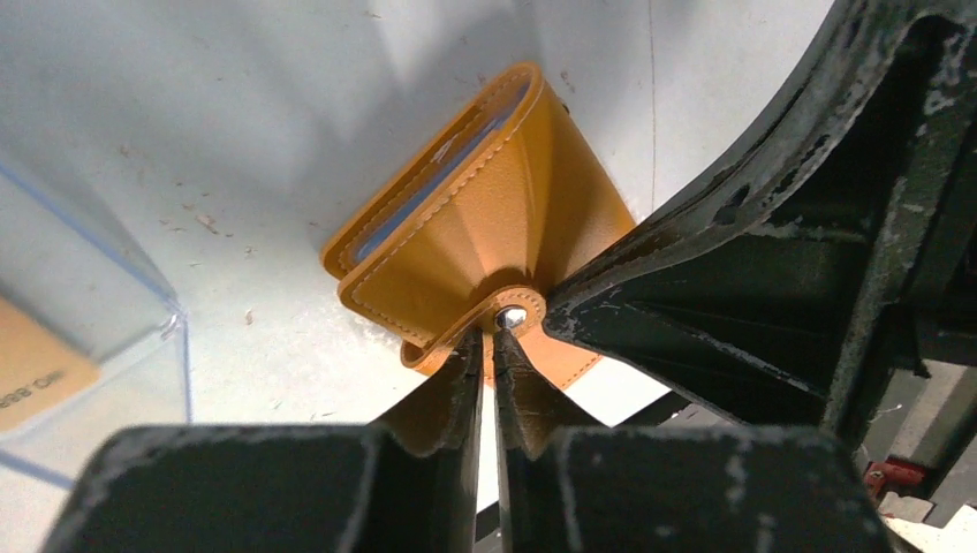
[INFO] fingertip plane to the orange-tan stitched-leather folding card holder near (500, 210): 1.7 cm
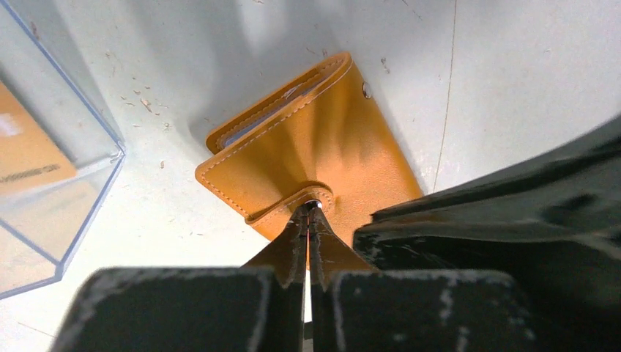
[INFO] fingertip plane to the orange-tan stitched-leather folding card holder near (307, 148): 1.4 cm
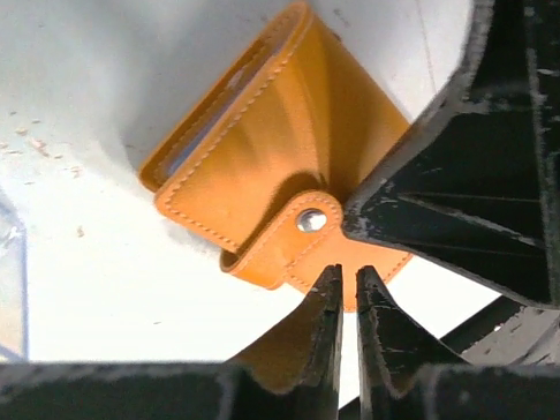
[INFO] fingertip plane to the orange-tan stitched-leather folding card holder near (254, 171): 3.0 cm
